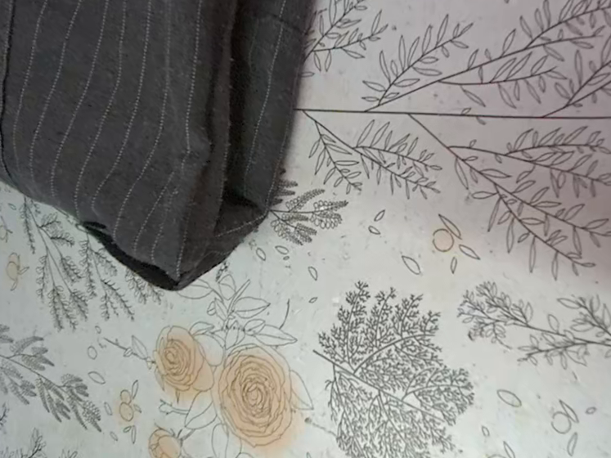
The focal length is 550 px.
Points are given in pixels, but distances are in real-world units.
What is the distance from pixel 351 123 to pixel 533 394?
0.349 ft

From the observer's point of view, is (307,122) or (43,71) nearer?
(307,122)

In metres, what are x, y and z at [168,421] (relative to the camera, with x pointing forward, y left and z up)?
(0.255, 0.059, -0.080)

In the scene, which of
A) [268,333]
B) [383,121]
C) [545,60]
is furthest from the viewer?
[268,333]

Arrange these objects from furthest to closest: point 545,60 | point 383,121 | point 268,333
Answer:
point 268,333, point 383,121, point 545,60

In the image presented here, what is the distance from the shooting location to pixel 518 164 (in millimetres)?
171

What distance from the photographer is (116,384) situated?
27.2 centimetres

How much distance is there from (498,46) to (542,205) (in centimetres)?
5.0

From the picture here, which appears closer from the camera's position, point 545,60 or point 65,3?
point 545,60

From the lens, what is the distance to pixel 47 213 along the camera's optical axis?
0.292 metres

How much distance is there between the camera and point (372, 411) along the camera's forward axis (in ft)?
0.663

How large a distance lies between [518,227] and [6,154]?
0.208 m

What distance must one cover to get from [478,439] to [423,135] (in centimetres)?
9.8

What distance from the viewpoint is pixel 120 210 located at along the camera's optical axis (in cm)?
21.2

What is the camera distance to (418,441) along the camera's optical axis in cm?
19.3

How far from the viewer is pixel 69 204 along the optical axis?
0.751 feet

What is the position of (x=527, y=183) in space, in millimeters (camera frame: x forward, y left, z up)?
(170, -72, 14)

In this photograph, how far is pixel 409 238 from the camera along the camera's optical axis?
19.2 centimetres

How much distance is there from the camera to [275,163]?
0.215m

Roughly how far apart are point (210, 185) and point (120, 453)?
0.143 m

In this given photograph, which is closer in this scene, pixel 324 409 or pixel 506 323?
pixel 506 323

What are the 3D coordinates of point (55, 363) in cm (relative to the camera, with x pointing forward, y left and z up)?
(29.4, 12.5, -6.3)

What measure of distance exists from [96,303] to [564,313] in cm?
21.1
